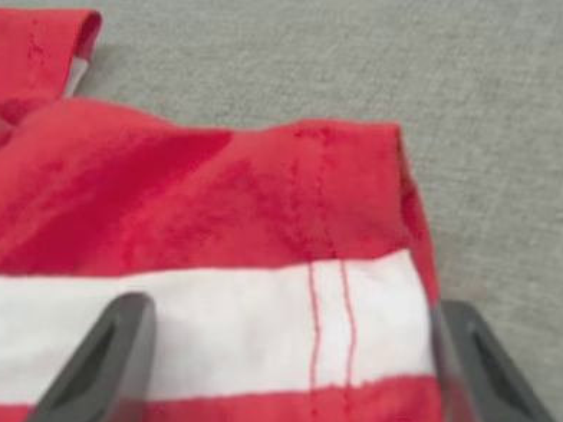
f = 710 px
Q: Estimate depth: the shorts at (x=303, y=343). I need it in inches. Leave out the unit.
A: 4.0
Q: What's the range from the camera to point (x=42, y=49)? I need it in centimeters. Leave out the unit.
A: 20.7
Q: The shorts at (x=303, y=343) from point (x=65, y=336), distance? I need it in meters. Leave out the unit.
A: 0.036
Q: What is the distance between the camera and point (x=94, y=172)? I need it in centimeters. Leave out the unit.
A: 13.0
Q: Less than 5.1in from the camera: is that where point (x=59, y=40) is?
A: no
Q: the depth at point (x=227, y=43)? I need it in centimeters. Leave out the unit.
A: 21.1
